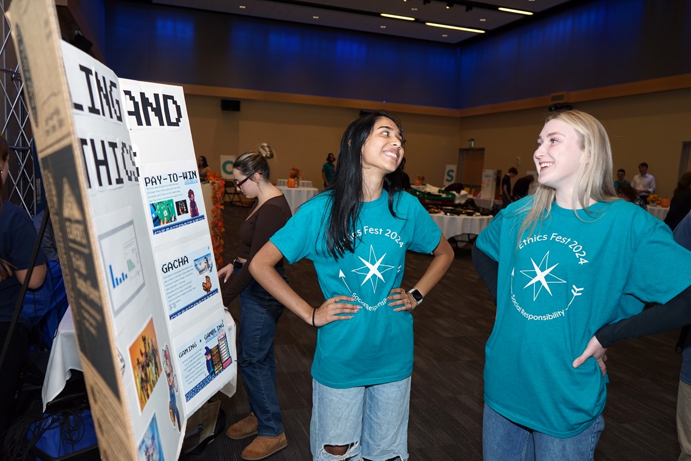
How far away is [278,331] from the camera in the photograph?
15.2 feet

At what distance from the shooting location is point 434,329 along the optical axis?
5.01 m

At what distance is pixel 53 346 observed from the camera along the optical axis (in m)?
2.20

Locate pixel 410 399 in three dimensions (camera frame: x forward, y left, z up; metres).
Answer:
(3.45, -0.45, -1.15)

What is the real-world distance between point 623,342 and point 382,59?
1407cm

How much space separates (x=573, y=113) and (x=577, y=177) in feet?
0.61

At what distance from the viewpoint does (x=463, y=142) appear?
18.2 m

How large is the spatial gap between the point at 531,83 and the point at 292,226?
48.8ft

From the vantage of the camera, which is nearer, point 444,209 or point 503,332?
point 503,332

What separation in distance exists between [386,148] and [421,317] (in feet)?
12.6

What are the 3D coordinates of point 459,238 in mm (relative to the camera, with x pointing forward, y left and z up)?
(10414, -2355, -161)

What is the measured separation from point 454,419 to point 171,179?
96.1 inches

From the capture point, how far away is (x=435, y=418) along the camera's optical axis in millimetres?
3201

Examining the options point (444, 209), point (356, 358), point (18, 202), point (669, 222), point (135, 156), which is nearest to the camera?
point (135, 156)

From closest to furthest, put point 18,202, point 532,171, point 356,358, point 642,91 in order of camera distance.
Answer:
1. point 356,358
2. point 18,202
3. point 642,91
4. point 532,171

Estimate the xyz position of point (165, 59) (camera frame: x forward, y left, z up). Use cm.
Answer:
(1515, 542, 514)

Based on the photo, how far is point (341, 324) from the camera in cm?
178

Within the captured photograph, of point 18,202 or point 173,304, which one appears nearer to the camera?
point 173,304

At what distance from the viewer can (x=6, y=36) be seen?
12.4ft

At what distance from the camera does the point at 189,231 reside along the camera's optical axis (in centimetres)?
165

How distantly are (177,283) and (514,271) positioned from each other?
1.03 m

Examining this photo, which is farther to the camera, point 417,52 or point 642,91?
point 417,52

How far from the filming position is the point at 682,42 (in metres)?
10.7
